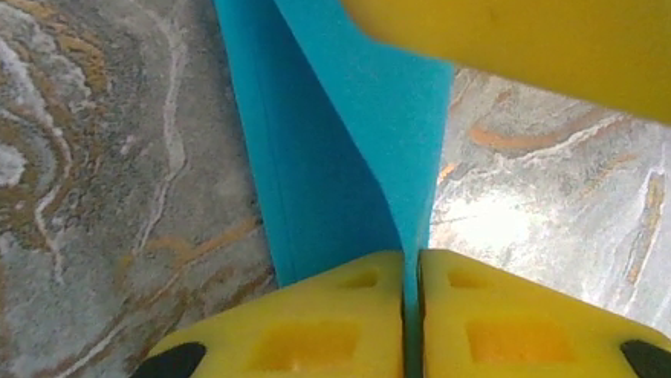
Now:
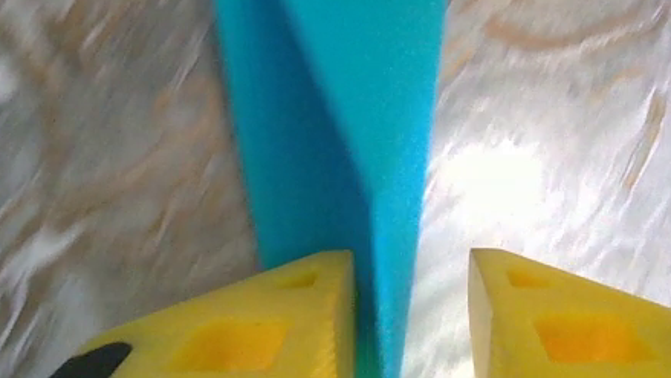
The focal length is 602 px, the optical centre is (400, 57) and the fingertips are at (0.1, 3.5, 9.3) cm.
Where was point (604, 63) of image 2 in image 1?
[596, 152]
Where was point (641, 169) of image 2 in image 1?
[643, 261]
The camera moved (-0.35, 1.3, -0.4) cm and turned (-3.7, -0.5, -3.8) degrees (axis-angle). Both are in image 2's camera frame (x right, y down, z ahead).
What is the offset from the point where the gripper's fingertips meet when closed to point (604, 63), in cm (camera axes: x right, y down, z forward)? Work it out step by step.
Same point in image 1: (596, 152)
Lens distortion: small
With the camera's turn undone = (596, 152) rotated by (3.7, 0.5, 3.8) degrees = (595, 126)
Disparity in y = 126 − 63 = 63 px
Pixels from centre = 126 − 57 = 69 px
Depth = (focal length × move down − pixels from centre × move ahead) ÷ disparity = (602 × 1.3 − 69 × (-0.4)) ÷ 63 = (782.6 − (-27.6)) ÷ 63 = 810.2 ÷ 63 = 12.9 cm
Right of the camera = (x − centre x) × depth ÷ focal length = (604 − 400) × 12.9 ÷ 602 = 4.4 cm
Down from the camera = (y − centre y) × depth ÷ focal length = (63 − 57) × 12.9 ÷ 602 = 0.1 cm
Offset = (right, down, depth) − fingertips = (4.4, 0.1, 12.9) − (0.1, 3.5, 9.3) = (4.3, -3.4, 3.6) cm
If I closed now, would that point be between the fingertips? no
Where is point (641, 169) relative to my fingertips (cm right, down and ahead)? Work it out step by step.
Same point in image 1: (643, 261)
Lens distortion: small
With the camera's turn undone = (643, 261) rotated by (3.7, 0.5, 3.8) degrees = (632, 235)
Disparity in y = 235 − 169 = 66 px
Pixels from centre = 235 − 57 = 178 px
Depth = (focal length × move down − pixels from centre × move ahead) ÷ disparity = (602 × 1.3 − 178 × (-0.4)) ÷ 66 = (782.6 − (-71.2)) ÷ 66 = 853.8 ÷ 66 = 12.9 cm
Right of the camera = (x − centre x) × depth ÷ focal length = (641 − 400) × 12.9 ÷ 602 = 5.2 cm
Down from the camera = (y − centre y) × depth ÷ focal length = (169 − 57) × 12.9 ÷ 602 = 2.4 cm
Offset = (right, down, depth) − fingertips = (5.2, 2.4, 12.9) − (0.1, 3.5, 9.3) = (5.1, -1.1, 3.6) cm
If I closed now, would that point be between the fingertips? no
